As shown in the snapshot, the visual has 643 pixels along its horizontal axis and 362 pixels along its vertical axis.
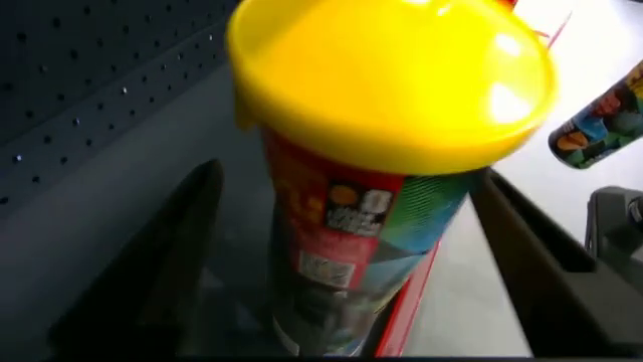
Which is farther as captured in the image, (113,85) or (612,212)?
(612,212)

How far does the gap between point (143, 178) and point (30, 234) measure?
0.09 metres

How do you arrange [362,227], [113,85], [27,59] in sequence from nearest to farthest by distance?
[362,227], [27,59], [113,85]

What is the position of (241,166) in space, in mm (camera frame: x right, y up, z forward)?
(-76, 19, 314)

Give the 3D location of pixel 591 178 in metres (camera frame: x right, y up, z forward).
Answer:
(0.422, 0.013, 0.510)

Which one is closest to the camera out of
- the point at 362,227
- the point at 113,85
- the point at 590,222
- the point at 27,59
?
the point at 362,227

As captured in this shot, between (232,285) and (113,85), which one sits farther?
(113,85)

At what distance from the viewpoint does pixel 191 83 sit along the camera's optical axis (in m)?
0.39

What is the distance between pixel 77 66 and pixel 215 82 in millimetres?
154

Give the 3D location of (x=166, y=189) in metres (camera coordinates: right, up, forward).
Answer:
(-0.138, -0.003, 0.292)

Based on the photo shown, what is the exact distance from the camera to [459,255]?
12.05 inches

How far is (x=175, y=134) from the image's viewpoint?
337 millimetres

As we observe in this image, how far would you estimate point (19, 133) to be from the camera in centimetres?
24.7

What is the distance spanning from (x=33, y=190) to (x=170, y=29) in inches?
7.62

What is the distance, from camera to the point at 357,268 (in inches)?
4.14

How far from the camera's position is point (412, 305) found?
0.26 meters

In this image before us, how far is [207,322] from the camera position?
0.740 feet

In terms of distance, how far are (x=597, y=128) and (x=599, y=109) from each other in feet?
0.08

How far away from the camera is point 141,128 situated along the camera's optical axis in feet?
1.11

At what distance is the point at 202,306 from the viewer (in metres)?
0.23

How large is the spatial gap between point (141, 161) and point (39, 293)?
0.13 m

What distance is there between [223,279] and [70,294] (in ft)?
0.35
